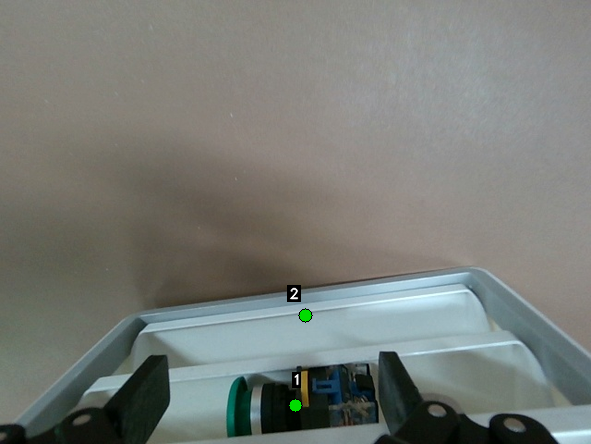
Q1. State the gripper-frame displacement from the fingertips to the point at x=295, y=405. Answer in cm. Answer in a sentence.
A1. I'd say 0.9 centimeters right, 3.1 centimeters down and 1.5 centimeters forward.

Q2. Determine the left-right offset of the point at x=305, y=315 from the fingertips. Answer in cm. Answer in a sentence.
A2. My estimate is 1.5 centimeters right.

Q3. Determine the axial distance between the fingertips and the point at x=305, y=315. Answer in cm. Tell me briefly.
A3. Around 10.6 centimeters to go.

